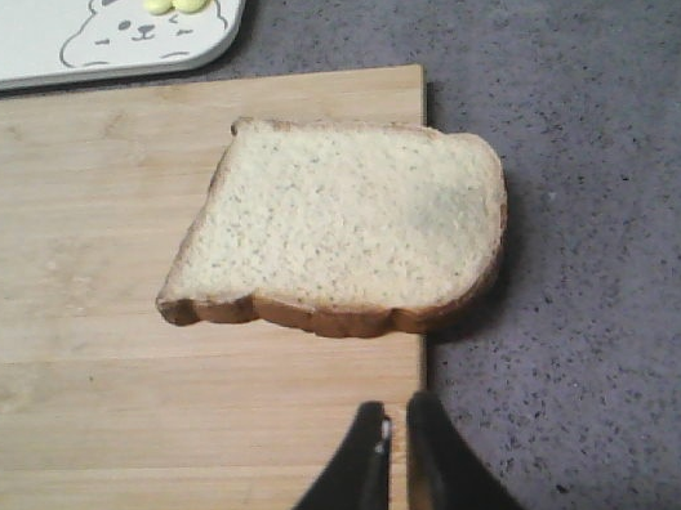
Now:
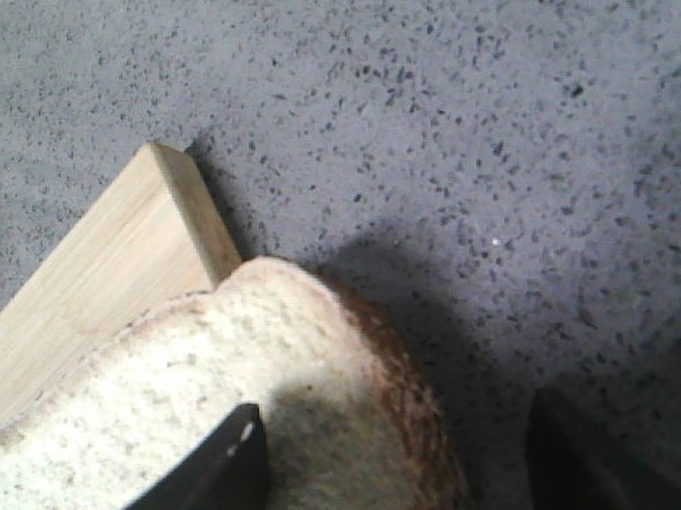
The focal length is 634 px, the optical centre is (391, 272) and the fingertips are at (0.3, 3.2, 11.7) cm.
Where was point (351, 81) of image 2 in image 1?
[531, 113]
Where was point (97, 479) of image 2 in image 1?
[334, 167]
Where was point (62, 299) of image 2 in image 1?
[322, 95]
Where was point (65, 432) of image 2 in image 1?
[324, 142]
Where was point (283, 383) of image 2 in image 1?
[457, 180]
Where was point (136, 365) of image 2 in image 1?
[384, 138]
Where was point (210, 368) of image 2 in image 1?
[424, 159]
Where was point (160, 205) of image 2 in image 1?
[411, 93]
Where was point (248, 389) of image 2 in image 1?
[438, 175]
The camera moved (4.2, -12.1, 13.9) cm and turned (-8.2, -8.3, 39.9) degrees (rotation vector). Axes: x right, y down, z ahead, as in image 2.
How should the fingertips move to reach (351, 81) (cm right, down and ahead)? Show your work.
Same point in image 1: (531, 113)
Lens distortion: small
Corrected for the turn = (531, 113) rotated by (8.2, 8.3, -39.9) degrees = (453, -78)
Parallax in y = -78 - 81 = -159 px
Pixels from centre = -78 - 272 = -350 px
Depth = (focal length × move down - pixels from centre × move ahead) / parallax = (634 × (-12.1) - (-350) × 13.9) / (-159) = (-7671.4 - (-4865)) / (-159) = -2806.4 / (-159) = 17.7 cm
Right of the camera = (x - centre x) × depth / focal length = (351 - 391) × 17.7 / 634 = -1.1 cm
Down from the camera = (y - centre y) × depth / focal length = (81 - 272) × 17.7 / 634 = -5.3 cm
Offset = (right, down, depth) - fingertips = (-1.1, -5.3, 17.7) - (0.3, 3.2, 11.7) = (-1.4, -8.5, 6.0) cm
Between the fingers? no
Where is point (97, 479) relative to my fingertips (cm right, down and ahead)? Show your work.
Same point in image 1: (334, 167)
Lens distortion: small
Corrected for the turn = (334, 167) rotated by (8.2, 8.3, -39.9) degrees = (333, 112)
Parallax in y = 112 - 479 = -367 px
Pixels from centre = 112 - 272 = -160 px
Depth = (focal length × move down - pixels from centre × move ahead) / parallax = (634 × (-12.1) - (-160) × 13.9) / (-367) = (-7671.4 - (-2224)) / (-367) = -5447.4 / (-367) = 14.8 cm
Right of the camera = (x - centre x) × depth / focal length = (97 - 391) × 14.8 / 634 = -6.9 cm
Down from the camera = (y - centre y) × depth / focal length = (479 - 272) × 14.8 / 634 = 4.8 cm
Offset = (right, down, depth) - fingertips = (-6.9, 4.8, 14.8) - (0.3, 3.2, 11.7) = (-7.2, 1.6, 3.1) cm
Between the fingers? no
